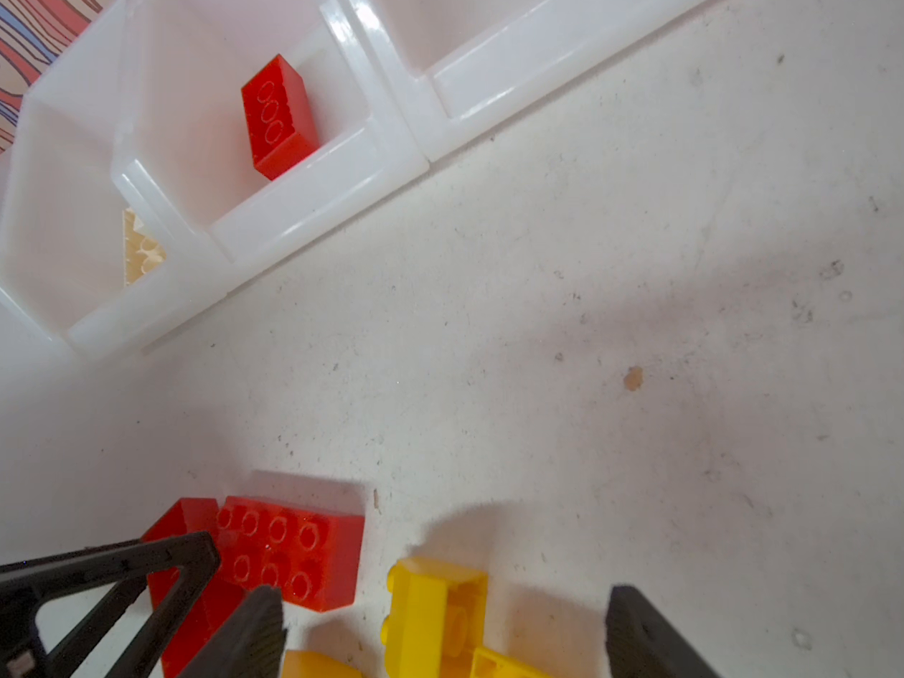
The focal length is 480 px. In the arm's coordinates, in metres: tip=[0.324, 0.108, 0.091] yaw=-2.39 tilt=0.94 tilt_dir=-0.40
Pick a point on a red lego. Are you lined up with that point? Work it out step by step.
Red lego: pixel (285, 547)
Where the gripper would land, going straight down: (550, 580)
Gap right in the image: about -0.098 m
Gap up in the image: about 0.009 m
Image right, in the arm's axes = (cos(yaw), sin(yaw)) = (cos(-2.39), sin(-2.39)) = (-0.731, -0.683)
Image up, in the arm's axes = (-sin(yaw), cos(yaw)) = (0.683, -0.731)
Move = gap right * image right + gap up * image up = -0.098 * (-0.731, -0.683) + 0.009 * (0.683, -0.731) = (0.078, 0.060) m
New position = tip + move = (0.324, 0.108) + (0.078, 0.060) = (0.402, 0.168) m
Length of the move = sqrt(0.078^2 + 0.060^2) = 0.098 m
Lined up (within 0.02 m)? 0.098 >= 0.02, so no
